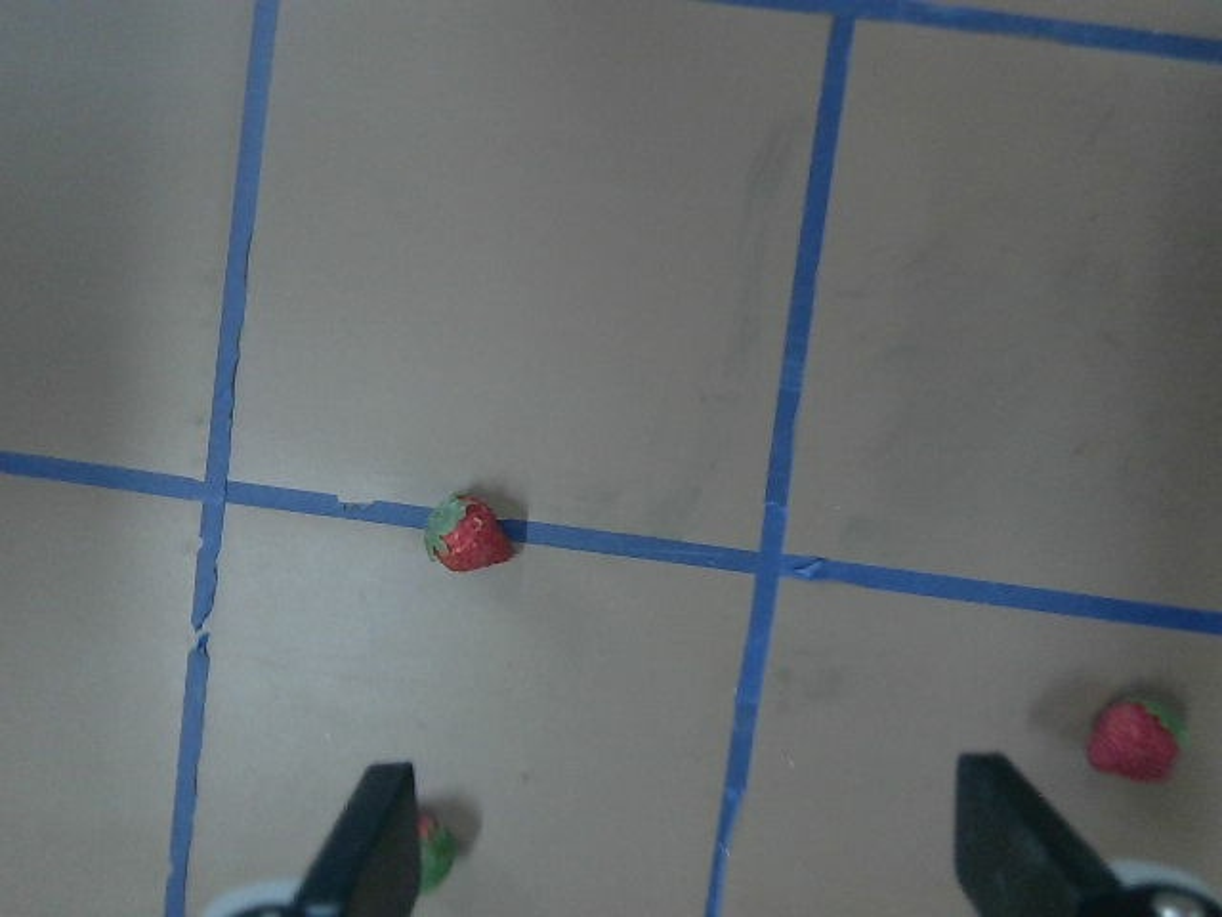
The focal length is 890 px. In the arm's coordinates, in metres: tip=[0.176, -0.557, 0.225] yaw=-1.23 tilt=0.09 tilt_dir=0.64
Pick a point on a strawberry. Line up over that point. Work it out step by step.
Strawberry: pixel (464, 535)
Spot straight below the gripper: (662, 585)
Gap right in the image ≈ -0.080 m
Gap up in the image ≈ 0.026 m
Image right, in the arm's axes = (cos(yaw), sin(yaw)) = (cos(-1.23), sin(-1.23)) = (0.334, -0.942)
Image up, in the arm's axes = (-sin(yaw), cos(yaw)) = (0.942, 0.334)
Move = gap right × image right + gap up × image up = -0.080 × (0.334, -0.942) + 0.026 × (0.942, 0.334) = (-0.002, 0.084) m
Target = tip + move = (0.176, -0.557) + (-0.002, 0.084) = (0.174, -0.473) m
Distance to move = √((-0.002)² + 0.084²) = 0.084 m
Lined up already (within 0.02 m)? 0.084 ≥ 0.02, so no
